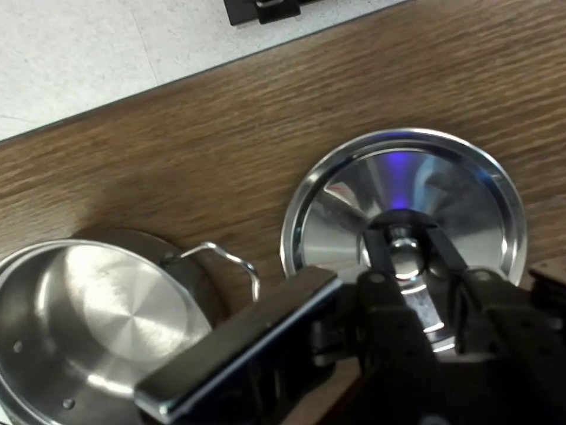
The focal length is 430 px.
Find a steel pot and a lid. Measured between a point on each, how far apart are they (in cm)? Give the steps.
Steel pot: pixel (94, 301), depth ≈ 20.1 cm
Lid: pixel (416, 170), depth ≈ 16.8 cm
Gap in the image plane ≈ 15.5 cm
Depth gap = 20.1 − 16.8 = 3.3 cm
Straight-line distance = √(gap in the image plane² + depth gap²) = √(15.5² + 3.3²) = 15.8 cm
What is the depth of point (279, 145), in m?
0.17
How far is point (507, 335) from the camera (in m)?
0.09
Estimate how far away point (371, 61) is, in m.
0.16
